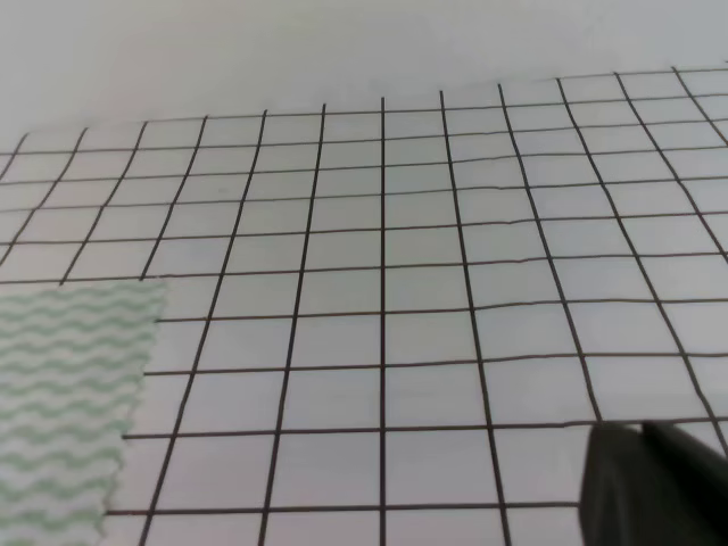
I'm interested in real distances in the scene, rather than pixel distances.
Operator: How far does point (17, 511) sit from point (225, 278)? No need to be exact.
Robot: 17 centimetres
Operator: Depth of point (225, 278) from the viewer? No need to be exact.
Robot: 41 centimetres
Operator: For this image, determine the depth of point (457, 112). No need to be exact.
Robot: 56 centimetres
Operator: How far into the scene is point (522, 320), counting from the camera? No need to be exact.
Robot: 37 centimetres
